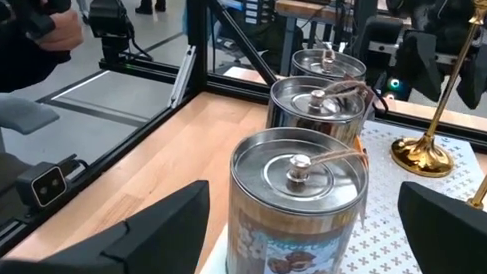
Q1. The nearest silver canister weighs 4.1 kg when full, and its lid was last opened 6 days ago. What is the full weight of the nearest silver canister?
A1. The nearest silver canister weighs 4.1 kg when full.

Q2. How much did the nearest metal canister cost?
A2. Can't tell from the photo.

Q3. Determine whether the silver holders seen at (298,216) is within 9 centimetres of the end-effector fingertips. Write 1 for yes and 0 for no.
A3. 1

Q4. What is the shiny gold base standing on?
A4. The gold base is standing on a white sheet with a grey pattern.

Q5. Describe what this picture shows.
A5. Three silver lidded canisters stand in a row on a wooden table beside a shiny gold stand, with black gripper fingers in the foreground and black equipment behind.

